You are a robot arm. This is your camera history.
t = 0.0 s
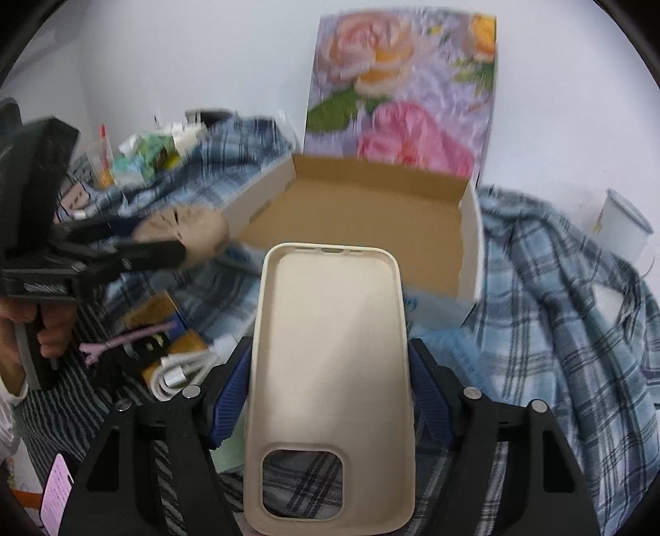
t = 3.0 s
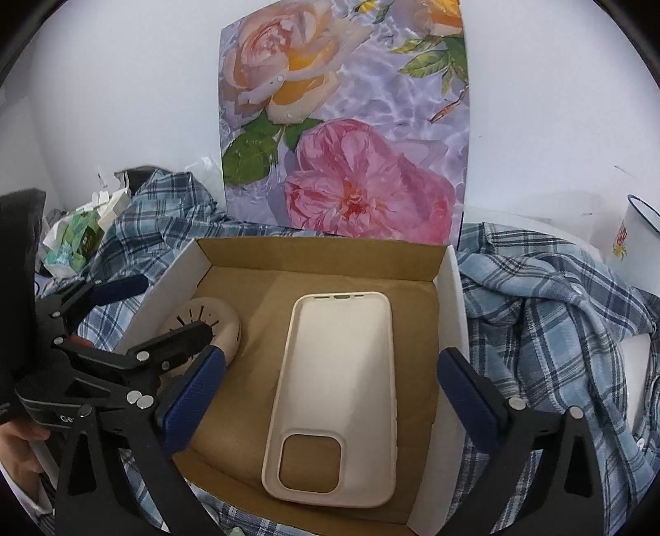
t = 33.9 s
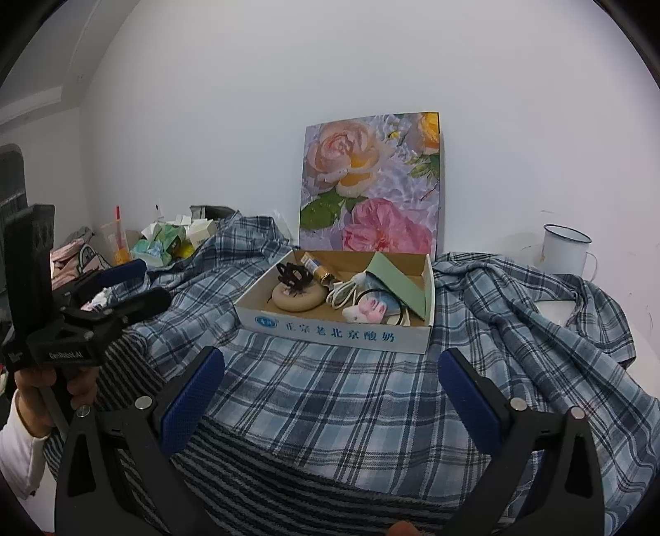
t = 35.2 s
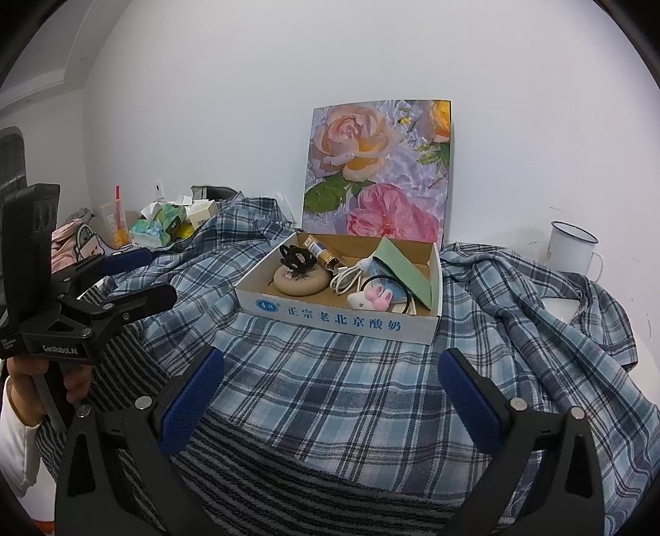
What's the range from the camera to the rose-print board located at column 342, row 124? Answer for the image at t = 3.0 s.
about 8.2 inches
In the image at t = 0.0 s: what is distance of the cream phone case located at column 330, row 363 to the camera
about 4.1 inches
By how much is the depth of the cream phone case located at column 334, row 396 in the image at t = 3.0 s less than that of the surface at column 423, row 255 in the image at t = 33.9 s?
9.4 inches
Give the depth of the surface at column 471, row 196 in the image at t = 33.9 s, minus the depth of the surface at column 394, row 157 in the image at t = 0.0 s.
4.7 inches
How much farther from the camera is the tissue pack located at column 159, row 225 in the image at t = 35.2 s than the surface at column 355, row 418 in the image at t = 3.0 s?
13.9 inches
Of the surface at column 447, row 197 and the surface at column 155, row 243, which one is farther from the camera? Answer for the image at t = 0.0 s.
the surface at column 447, row 197
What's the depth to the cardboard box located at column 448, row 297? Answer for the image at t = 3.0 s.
about 6.1 inches
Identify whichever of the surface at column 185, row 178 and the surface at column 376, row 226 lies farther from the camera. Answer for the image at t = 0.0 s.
the surface at column 185, row 178
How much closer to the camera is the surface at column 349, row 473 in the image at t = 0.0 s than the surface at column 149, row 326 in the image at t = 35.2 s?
8.0 inches
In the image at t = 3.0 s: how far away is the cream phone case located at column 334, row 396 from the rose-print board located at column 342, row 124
about 8.9 inches
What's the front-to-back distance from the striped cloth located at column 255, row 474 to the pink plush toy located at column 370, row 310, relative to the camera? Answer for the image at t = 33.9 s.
about 5.7 inches
